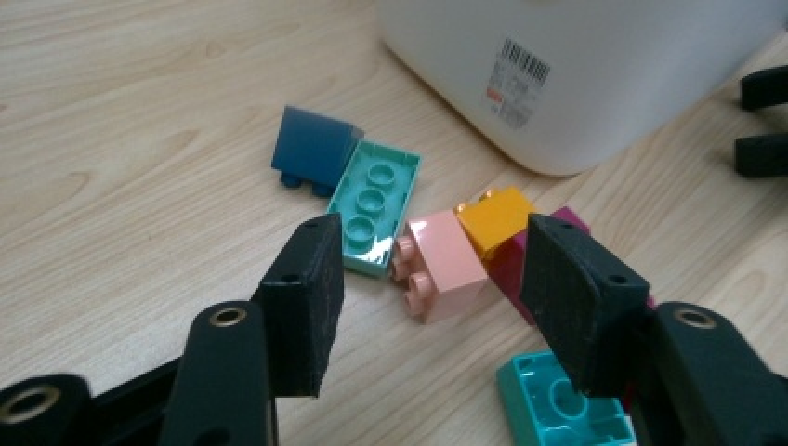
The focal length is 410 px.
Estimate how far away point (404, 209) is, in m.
0.175
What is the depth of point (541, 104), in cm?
17.3
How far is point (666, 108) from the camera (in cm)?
20.2
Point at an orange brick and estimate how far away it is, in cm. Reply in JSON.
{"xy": [499, 216], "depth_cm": 15.8}
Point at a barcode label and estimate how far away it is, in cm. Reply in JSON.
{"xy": [515, 78], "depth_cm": 17.5}
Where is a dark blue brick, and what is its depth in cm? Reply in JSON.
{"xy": [311, 147], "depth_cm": 17.8}
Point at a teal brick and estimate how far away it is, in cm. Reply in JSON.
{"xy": [558, 409], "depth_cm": 13.0}
